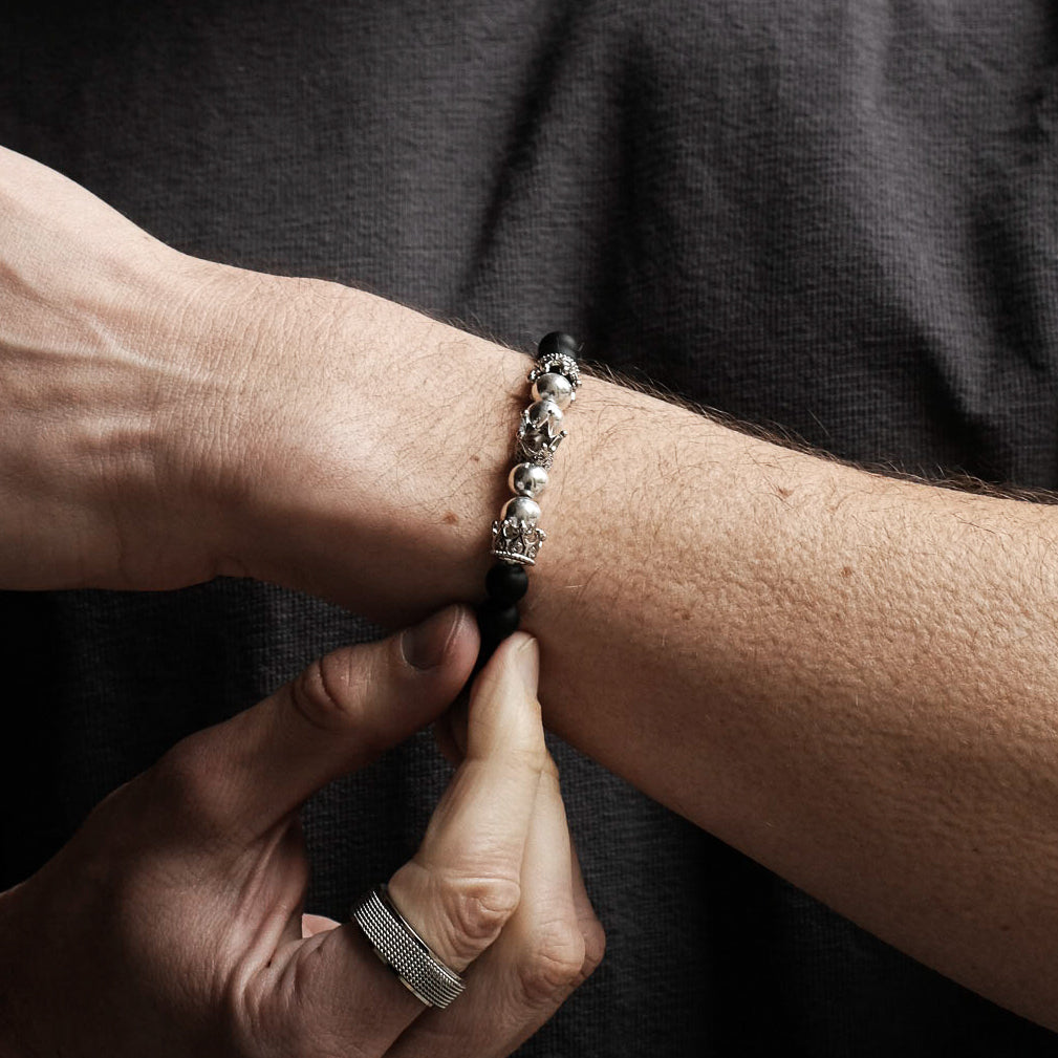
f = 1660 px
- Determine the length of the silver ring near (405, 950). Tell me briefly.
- 2.3 cm, roughly.
